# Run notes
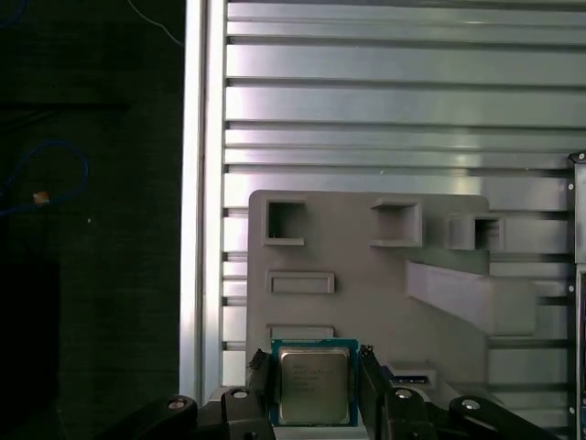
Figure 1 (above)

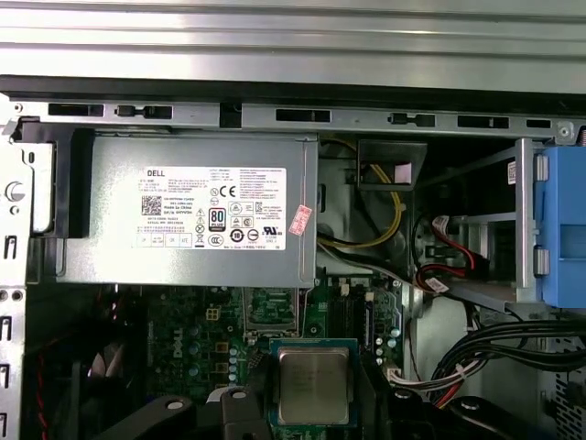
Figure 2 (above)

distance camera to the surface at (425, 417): 4.0 inches
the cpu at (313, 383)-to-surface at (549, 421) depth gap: 7.5 inches
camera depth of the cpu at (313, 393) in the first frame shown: 5.8 inches
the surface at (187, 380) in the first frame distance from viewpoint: 12.7 inches
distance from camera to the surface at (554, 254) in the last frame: 7.1 inches
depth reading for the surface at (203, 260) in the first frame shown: 12.9 inches
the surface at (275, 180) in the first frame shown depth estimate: 13.0 inches
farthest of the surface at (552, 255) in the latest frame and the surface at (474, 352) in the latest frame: the surface at (474, 352) in the latest frame
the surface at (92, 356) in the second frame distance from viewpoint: 7.7 inches
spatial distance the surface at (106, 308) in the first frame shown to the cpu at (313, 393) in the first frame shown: 46.5 inches
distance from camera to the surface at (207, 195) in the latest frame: 7.4 inches
